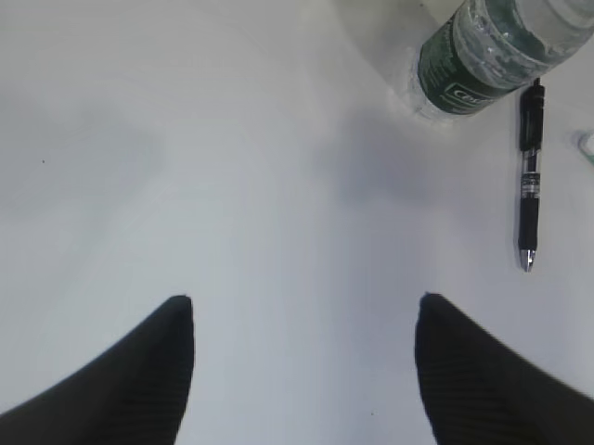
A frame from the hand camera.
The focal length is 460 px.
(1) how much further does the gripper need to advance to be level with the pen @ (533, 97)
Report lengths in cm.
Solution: About 25cm
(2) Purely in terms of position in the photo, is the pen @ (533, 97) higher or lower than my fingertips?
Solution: Higher
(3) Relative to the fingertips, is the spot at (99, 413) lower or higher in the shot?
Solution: Lower
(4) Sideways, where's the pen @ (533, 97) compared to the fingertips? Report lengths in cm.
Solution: 17cm right
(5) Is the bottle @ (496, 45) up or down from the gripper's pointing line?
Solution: Up
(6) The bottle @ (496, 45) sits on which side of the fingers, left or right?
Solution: Right
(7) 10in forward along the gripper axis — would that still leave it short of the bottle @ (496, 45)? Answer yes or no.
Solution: No
